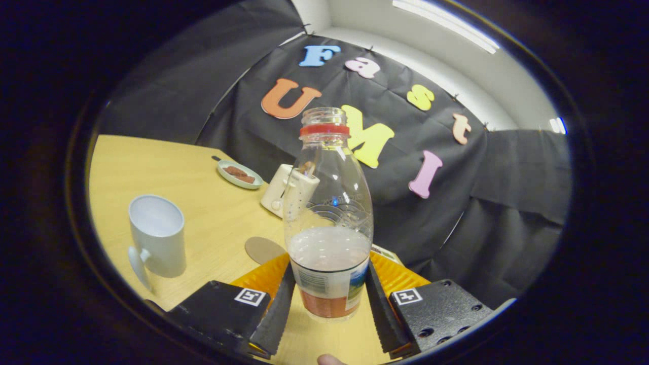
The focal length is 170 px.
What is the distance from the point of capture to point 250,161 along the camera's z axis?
801 mm

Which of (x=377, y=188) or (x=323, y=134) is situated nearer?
(x=323, y=134)

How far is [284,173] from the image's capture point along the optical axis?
1.525 feet

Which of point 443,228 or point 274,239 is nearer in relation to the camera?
point 274,239

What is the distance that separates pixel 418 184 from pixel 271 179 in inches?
31.08

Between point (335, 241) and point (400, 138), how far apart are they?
3.009 ft

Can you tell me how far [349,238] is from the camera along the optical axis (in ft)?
0.311

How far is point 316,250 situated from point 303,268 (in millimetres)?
19

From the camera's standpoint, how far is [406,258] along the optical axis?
86.4 cm

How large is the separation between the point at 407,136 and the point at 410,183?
314 millimetres

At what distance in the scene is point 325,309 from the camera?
101mm

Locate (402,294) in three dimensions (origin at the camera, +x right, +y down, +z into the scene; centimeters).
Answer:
(3.8, 6.4, 6.4)

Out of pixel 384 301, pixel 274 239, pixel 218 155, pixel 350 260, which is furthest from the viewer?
pixel 218 155

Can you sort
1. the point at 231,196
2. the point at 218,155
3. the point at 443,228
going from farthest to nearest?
the point at 443,228, the point at 218,155, the point at 231,196

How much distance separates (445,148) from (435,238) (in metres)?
0.655

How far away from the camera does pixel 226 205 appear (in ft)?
1.189

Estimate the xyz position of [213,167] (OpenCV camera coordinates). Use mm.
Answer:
(-448, -94, 524)

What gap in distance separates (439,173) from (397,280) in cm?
98.0

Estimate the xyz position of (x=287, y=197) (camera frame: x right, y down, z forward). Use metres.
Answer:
(-0.026, 0.006, 0.100)

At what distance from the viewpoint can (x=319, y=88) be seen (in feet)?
2.679

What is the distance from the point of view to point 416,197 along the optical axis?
837mm

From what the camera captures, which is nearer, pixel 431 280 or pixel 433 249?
pixel 431 280

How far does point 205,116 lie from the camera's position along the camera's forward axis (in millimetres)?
750
